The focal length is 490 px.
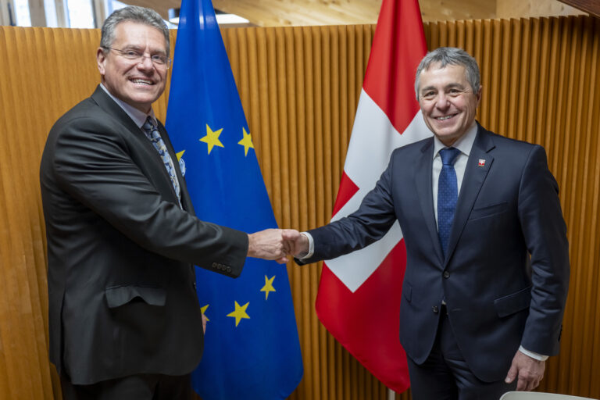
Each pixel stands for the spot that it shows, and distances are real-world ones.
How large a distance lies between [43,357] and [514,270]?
81.4 inches

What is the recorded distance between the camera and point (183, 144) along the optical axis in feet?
7.31

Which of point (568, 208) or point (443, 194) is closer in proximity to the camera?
point (443, 194)

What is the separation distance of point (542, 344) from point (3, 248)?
2171 mm

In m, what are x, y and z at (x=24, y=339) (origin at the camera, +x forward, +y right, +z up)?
(2.19, -1.23, -0.62)

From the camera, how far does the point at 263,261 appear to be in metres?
2.38

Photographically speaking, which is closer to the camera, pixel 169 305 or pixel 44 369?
pixel 169 305

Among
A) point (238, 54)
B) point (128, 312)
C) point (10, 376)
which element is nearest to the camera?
point (128, 312)

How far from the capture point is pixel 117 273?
1.61 meters

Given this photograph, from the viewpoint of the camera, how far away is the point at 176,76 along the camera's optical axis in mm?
2221

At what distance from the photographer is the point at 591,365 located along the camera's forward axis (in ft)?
9.43

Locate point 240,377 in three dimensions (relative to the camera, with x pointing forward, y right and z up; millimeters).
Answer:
(2385, -291, -864)

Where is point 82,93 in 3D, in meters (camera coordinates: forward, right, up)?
(2.28, -1.01, 0.50)

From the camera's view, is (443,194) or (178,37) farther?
(178,37)

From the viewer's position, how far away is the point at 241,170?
2.30m

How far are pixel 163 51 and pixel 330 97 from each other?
43.0 inches

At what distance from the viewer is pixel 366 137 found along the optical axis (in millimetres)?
2396

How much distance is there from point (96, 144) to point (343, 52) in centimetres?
150

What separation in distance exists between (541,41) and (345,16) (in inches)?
95.9

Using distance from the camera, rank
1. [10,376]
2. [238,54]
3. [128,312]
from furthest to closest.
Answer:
[238,54], [10,376], [128,312]

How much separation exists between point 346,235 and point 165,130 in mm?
889

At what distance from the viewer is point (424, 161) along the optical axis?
1925mm

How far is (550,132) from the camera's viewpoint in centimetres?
270
